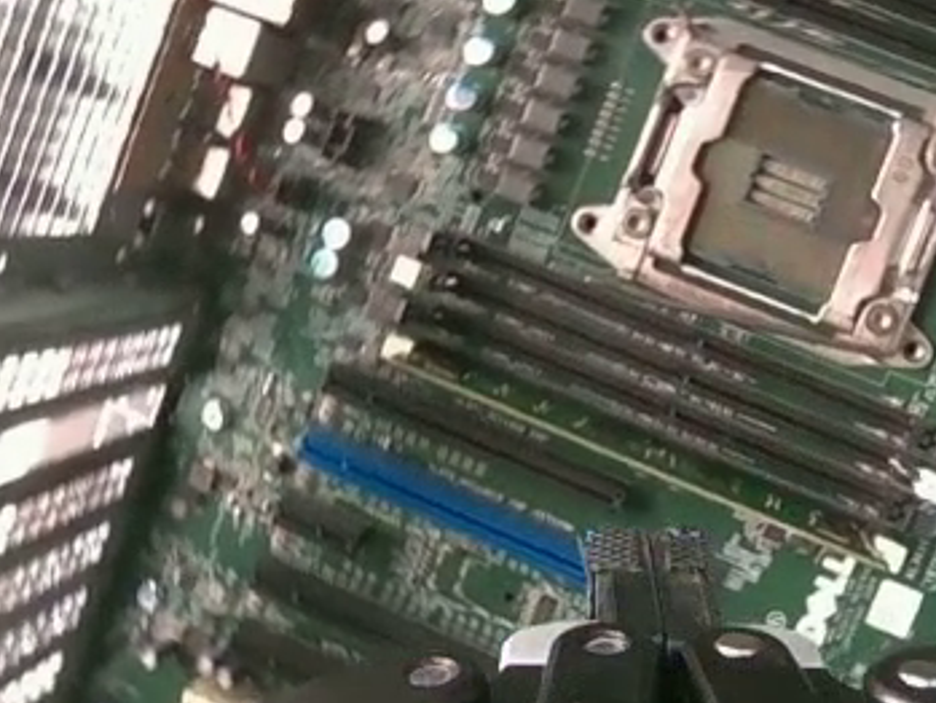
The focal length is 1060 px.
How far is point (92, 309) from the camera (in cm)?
25.6
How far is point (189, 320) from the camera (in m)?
0.30
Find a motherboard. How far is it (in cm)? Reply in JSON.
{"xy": [706, 175], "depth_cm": 28.8}
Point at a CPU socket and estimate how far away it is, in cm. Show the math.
Location: (784, 202)
Edges: (742, 324), (840, 57)
Apparent size = √((840 - 742)² + (324 - 57)²) = 284 px
Physical size ≈ 7.7 cm
Distance from the camera = focal length · physical size / apparent size = 1060 · 7.7 / 284 = 28.7 cm
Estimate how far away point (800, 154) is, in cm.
28.3
